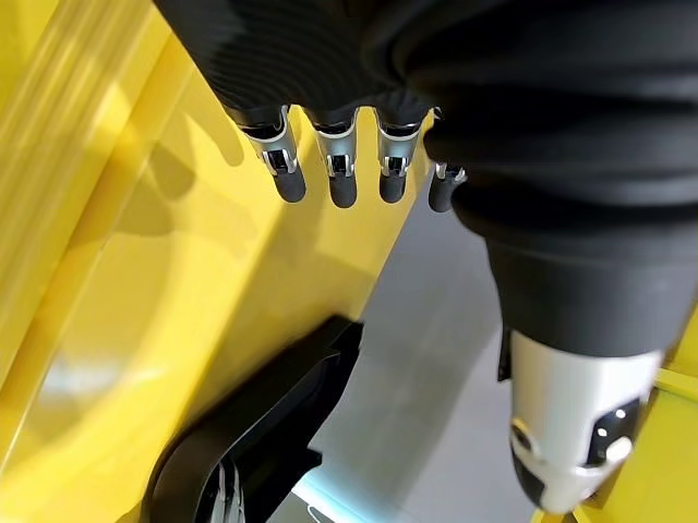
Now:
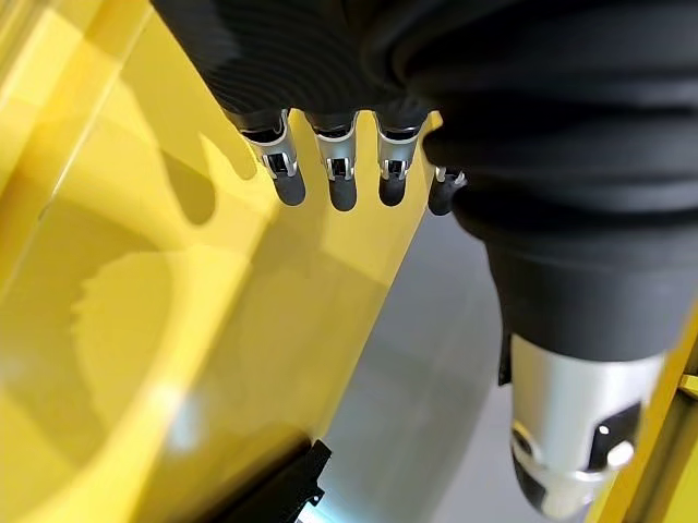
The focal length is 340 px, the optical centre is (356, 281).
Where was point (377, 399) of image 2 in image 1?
[365, 384]
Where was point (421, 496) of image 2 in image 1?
[405, 473]
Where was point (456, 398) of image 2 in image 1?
[439, 383]
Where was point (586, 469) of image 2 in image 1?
on the gripper
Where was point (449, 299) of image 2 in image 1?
[436, 290]
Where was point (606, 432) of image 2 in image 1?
on the gripper
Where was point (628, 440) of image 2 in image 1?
on the gripper
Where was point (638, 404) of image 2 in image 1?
on the gripper
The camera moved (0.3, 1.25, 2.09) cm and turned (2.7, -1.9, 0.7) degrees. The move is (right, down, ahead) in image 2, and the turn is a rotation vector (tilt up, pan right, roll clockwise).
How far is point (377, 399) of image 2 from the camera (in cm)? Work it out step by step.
Same point in image 1: (365, 384)
Lens distortion: small
Without the rotation = (365, 384) rotated by (-2.7, 1.9, -0.7) degrees = (378, 402)
Parallax in y = 402 − 399 = 3 px, too small to triangulate
Depth ≈ 64.9 cm
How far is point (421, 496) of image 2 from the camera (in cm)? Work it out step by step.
Same point in image 1: (405, 473)
Lens distortion: small
Without the rotation = (405, 473) rotated by (-2.7, 1.9, -0.7) degrees = (421, 495)
Parallax in y = 495 − 496 = -1 px, too small to triangulate
Depth ≈ 61.7 cm
